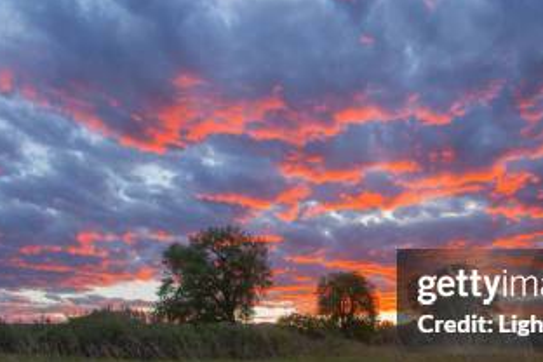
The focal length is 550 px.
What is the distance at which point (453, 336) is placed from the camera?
26.2 meters

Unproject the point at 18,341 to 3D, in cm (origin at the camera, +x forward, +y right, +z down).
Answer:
(2085, -928, 602)

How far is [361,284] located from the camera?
148 feet

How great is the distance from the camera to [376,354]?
22.5 m

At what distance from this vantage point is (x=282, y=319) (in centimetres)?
3901

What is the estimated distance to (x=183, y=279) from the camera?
151 ft

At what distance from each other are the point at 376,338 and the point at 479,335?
1253cm

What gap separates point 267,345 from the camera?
84.5 ft

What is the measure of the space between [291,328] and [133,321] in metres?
12.8

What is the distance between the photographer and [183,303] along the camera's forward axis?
4593cm

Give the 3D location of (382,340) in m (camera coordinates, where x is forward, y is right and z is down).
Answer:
(39.99, 8.19, 11.83)

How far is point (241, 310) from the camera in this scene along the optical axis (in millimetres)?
46761

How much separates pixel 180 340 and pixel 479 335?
1666cm

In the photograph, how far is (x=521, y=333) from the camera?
26716mm

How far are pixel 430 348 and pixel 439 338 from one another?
4.23 m

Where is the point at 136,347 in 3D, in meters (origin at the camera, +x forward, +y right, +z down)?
(21.15, -5.05, 6.37)
